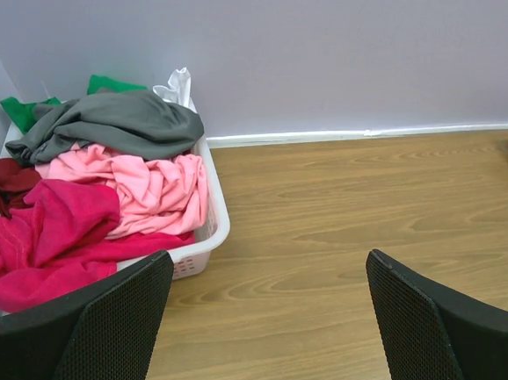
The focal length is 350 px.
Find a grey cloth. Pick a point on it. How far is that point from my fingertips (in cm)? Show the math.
Where the fingertips would meet: pixel (267, 258), depth: about 14.9 cm
Grey cloth: pixel (134, 123), depth: about 43.9 cm
Ahead = object depth - fingertip depth = 43.9 - 14.9 = 29.0 cm
Right of the fingertips: about -18.3 cm
Down from the fingertips: about -13.6 cm
Distance = sqrt(ahead^2 + right^2 + down^2) = sqrt(29.0^2 + (-18.3)^2 + (-13.6)^2) = 36.9 cm
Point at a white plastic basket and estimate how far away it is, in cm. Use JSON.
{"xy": [183, 254], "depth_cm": 36.5}
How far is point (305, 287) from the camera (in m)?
0.47
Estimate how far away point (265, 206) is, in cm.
56.0
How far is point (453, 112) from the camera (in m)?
0.73
